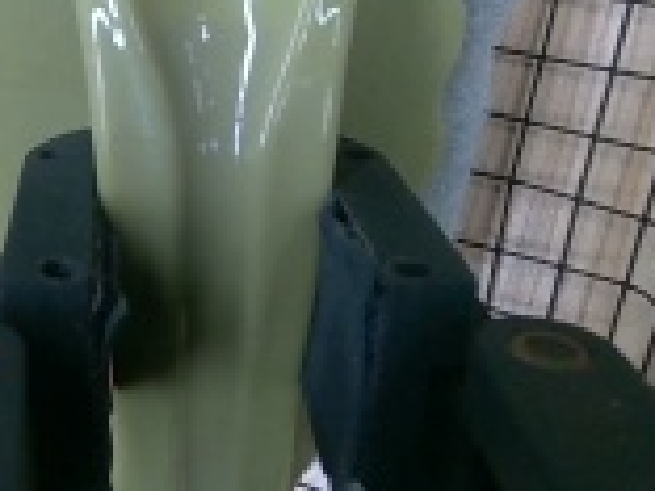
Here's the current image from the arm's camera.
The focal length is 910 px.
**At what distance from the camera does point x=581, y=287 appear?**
Approx. 203 millimeters

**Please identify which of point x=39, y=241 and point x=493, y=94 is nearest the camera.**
Point x=39, y=241

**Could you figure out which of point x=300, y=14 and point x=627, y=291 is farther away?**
Point x=627, y=291

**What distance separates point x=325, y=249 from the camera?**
Approx. 91 millimeters

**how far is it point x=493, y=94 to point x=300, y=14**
Approx. 117 millimeters

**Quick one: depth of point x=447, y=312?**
Approx. 81 millimeters

